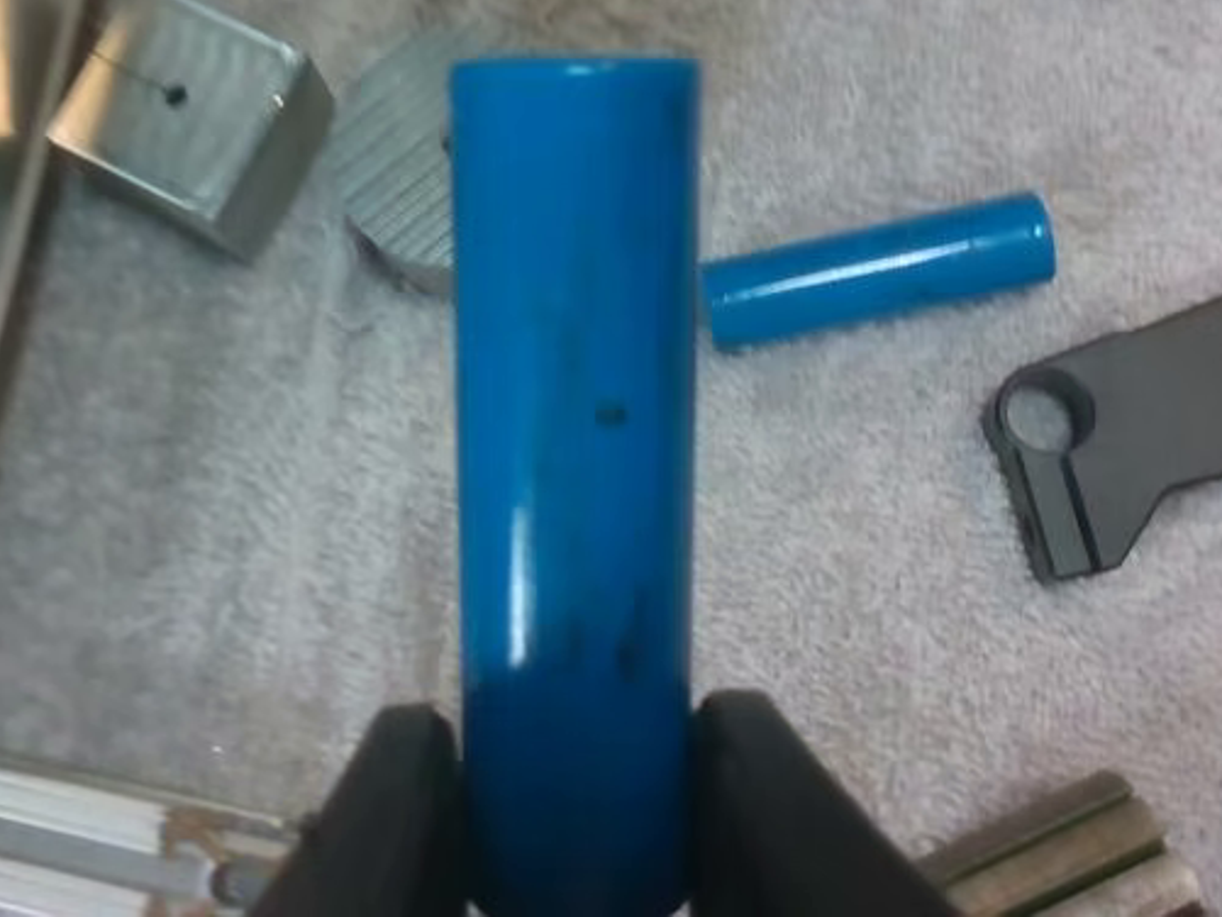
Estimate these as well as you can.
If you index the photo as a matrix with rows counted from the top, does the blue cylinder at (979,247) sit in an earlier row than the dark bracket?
Yes.

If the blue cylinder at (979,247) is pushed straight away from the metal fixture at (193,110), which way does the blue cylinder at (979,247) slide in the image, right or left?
Right.

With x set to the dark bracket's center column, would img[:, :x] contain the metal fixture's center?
Yes.

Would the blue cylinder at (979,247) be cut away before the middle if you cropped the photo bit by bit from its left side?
No.

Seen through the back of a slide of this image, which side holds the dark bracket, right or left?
Left.

